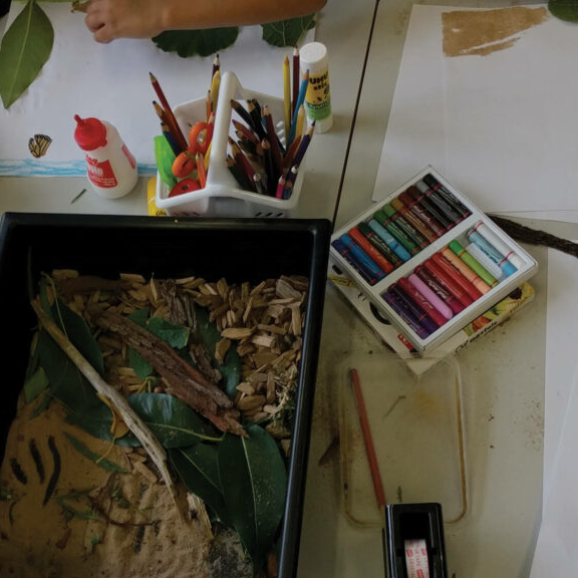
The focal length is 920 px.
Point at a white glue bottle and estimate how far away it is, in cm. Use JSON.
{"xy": [317, 85], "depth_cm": 98.1}
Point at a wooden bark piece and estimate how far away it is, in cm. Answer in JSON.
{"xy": [108, 395], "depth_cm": 90.2}
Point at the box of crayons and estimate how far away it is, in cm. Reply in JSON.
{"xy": [429, 260], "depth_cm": 94.1}
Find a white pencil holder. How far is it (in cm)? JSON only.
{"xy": [217, 168], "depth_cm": 90.5}
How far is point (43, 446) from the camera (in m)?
0.90
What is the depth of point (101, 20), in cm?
109.7
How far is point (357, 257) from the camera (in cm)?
94.8
